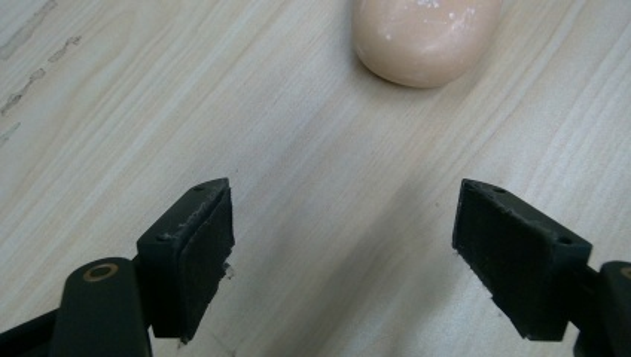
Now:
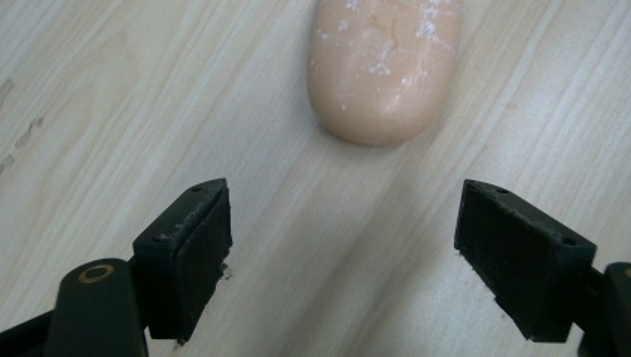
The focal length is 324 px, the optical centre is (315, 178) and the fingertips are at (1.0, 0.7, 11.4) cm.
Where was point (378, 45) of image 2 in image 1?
out of view
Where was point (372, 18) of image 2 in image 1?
out of view
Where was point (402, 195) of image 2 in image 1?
[434, 142]
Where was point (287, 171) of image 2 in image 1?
[320, 108]
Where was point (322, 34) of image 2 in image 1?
out of view
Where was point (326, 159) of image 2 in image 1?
[361, 99]
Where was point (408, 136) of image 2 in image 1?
[449, 75]
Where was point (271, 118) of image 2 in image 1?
[309, 57]
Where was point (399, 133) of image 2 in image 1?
[441, 68]
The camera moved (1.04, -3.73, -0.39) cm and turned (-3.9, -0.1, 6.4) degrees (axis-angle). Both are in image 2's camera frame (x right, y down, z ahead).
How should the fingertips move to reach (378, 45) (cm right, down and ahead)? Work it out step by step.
Same point in image 1: out of view, so can't triangulate
Estimated depth ~ 11.8 cm
Right of the camera = (x - centre x) * depth / focal length = (378 - 315) * 11.8 / 324 = 2.3 cm
Down from the camera = (y - centre y) * depth / focal length = (45 - 178) * 11.8 / 324 = -4.8 cm
Offset = (right, down, depth) - fingertips = (2.3, -4.8, 11.8) - (1.0, 0.7, 11.4) = (1.3, -5.5, 0.4) cm
Between the fingers? no
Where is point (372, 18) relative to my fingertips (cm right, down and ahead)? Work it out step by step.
Same point in image 1: out of view, so can't triangulate
Estimated depth ~ 11.9 cm
Right of the camera = (x - centre x) * depth / focal length = (372 - 315) * 11.9 / 324 = 2.1 cm
Down from the camera = (y - centre y) * depth / focal length = (18 - 178) * 11.9 / 324 = -5.9 cm
Offset = (right, down, depth) - fingertips = (2.1, -5.9, 11.9) - (1.0, 0.7, 11.4) = (1.1, -6.6, 0.5) cm
Between the fingers? no
